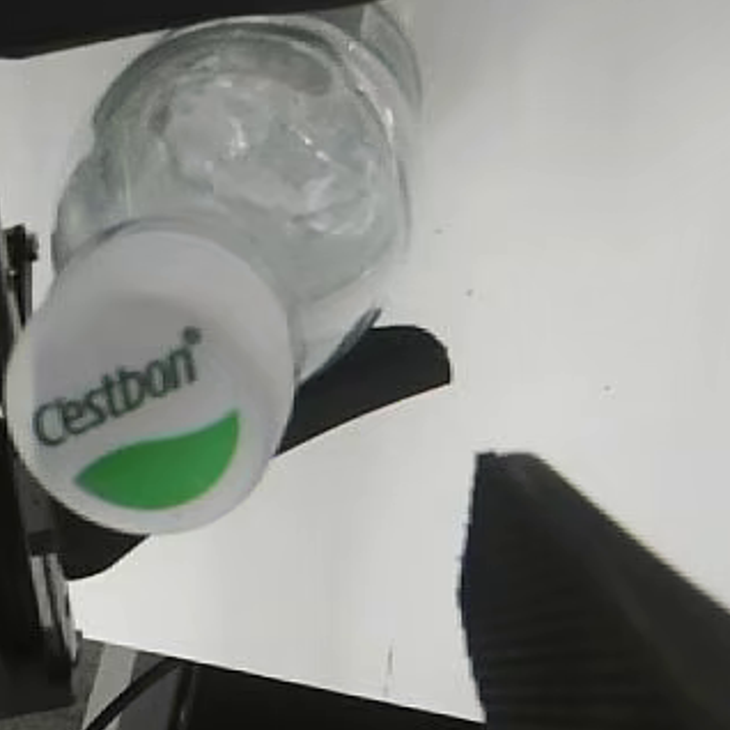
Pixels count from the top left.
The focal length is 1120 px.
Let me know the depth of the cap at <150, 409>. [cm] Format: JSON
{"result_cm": 12.1}
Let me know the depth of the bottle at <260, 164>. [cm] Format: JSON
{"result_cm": 17.0}
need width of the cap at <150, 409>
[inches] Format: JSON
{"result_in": 1.2}
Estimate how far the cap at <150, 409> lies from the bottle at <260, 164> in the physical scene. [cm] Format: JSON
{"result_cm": 6.1}
